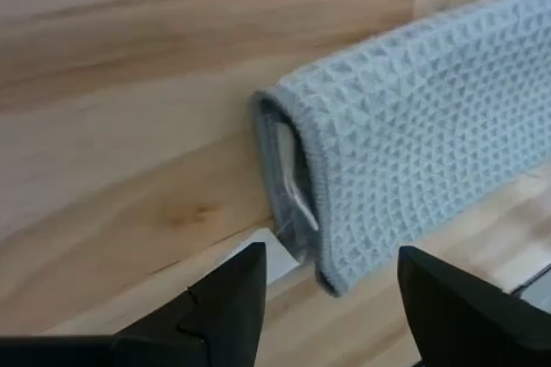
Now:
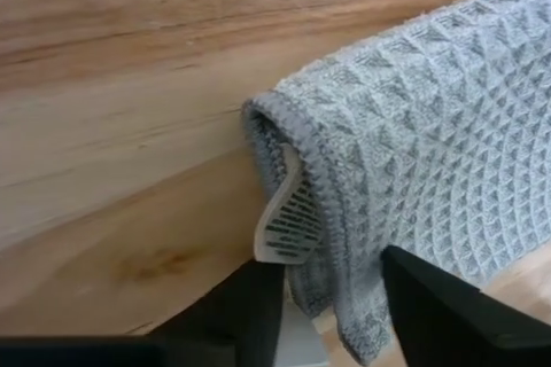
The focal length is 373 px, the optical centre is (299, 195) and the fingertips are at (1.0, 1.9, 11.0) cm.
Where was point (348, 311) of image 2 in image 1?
[327, 255]
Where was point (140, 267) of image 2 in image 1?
[174, 216]
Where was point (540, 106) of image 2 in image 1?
[456, 100]
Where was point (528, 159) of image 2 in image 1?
[452, 141]
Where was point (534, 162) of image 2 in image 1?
[457, 143]
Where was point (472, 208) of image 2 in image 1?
[413, 177]
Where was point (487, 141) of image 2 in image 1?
[421, 125]
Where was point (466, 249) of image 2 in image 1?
[411, 209]
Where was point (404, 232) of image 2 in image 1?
[368, 194]
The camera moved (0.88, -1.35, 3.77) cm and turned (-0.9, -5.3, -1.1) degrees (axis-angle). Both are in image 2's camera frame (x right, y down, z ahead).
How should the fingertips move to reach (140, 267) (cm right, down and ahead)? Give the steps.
Same point in image 1: (174, 216)
Lens distortion: small
Corrected for the turn = (174, 216) rotated by (0.9, 5.3, 1.1) degrees = (211, 208)
Disparity in x = 211 - 140 = 71 px
Pixels from centre = 211 - 299 = -88 px
Depth = (focal length * move right - pixels from centre * move ahead) / disparity = (373 * 0.88 - (-88) * 3.77) / 71 = (328.24 - (-331.76)) / 71 = 660 / 71 = 9.3 cm
Right of the camera = (x - centre x) * depth / focal length = (140 - 299) * 9.3 / 373 = -4.0 cm
Down from the camera = (y - centre y) * depth / focal length = (267 - 195) * 9.3 / 373 = 1.8 cm
Offset = (right, down, depth) - fingertips = (-4.0, 1.8, 9.3) - (1.0, 1.9, 11.0) = (-5.0, -0.1, -1.7) cm
Would the fingertips close on that exact spot? maybe
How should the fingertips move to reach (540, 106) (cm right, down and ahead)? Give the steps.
Same point in image 1: (456, 100)
Lens distortion: small
Corrected for the turn = (456, 100) rotated by (0.9, 5.3, 1.1) degrees = (501, 93)
Disparity in x = 501 - 540 = -39 px
Pixels from centre = 501 - 299 = 202 px
Depth = (focal length * move right - pixels from centre * move ahead) / disparity = (373 * 0.88 - 202 * 3.77) / (-39) = (328.24 - 761.54) / (-39) = -433.3 / (-39) = 11.1 cm
Right of the camera = (x - centre x) * depth / focal length = (540 - 299) * 11.1 / 373 = 7.2 cm
Down from the camera = (y - centre y) * depth / focal length = (106 - 195) * 11.1 / 373 = -2.6 cm
Offset = (right, down, depth) - fingertips = (7.2, -2.6, 11.1) - (1.0, 1.9, 11.0) = (6.2, -4.5, 0.1) cm
Would the fingertips close on that exact spot? no
